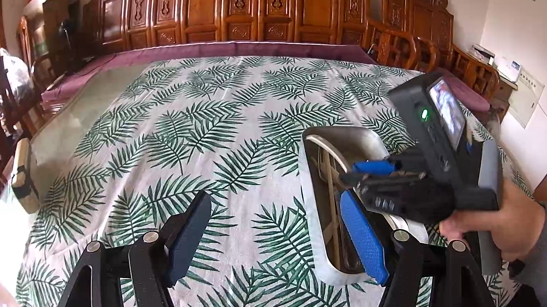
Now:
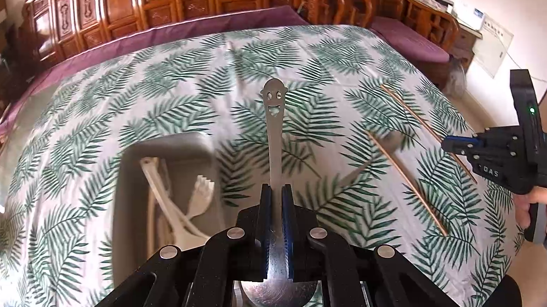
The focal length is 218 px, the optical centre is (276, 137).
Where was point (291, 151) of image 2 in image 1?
hidden
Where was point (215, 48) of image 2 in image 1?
[325, 72]
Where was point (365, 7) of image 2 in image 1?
[430, 57]
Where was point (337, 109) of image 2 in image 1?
hidden
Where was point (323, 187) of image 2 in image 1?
hidden
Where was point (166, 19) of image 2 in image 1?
[245, 36]
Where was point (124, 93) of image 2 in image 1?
[247, 89]
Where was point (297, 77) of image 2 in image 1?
hidden
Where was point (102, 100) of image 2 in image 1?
[221, 89]
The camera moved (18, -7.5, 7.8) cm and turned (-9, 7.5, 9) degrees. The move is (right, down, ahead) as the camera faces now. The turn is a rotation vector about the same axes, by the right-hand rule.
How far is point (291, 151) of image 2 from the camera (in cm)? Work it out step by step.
Match in image 1: hidden, so can't triangulate
Depth ≈ 30.2 cm
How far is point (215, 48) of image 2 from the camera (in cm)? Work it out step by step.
Match in image 1: (325, 72)
Lens distortion: too large to triangulate
Depth ≈ 50.5 cm
